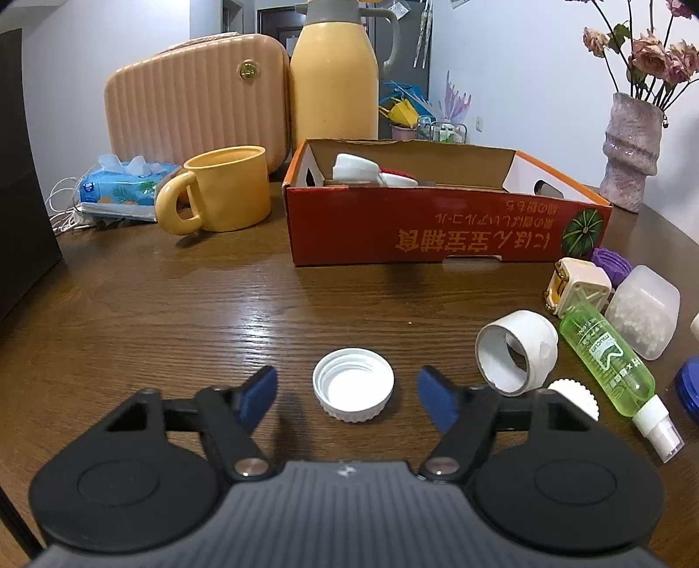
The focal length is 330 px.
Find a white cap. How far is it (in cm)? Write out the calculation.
Position in the image: (353, 379)
Opposite edges: (313, 385), (393, 385)
Size in pixels = 393 - 313 = 80 px
Actual size ≈ 4.0 cm
Depth = focal length * actual size / size in pixels = 330 * 4.0 / 80 = 16.5 cm
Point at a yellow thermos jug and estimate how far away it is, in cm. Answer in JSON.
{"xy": [333, 74], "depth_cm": 38.6}
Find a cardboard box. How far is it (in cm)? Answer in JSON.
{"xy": [489, 206], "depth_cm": 24.6}
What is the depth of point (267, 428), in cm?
15.4
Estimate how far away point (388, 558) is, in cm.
3.7
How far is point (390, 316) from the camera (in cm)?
22.5
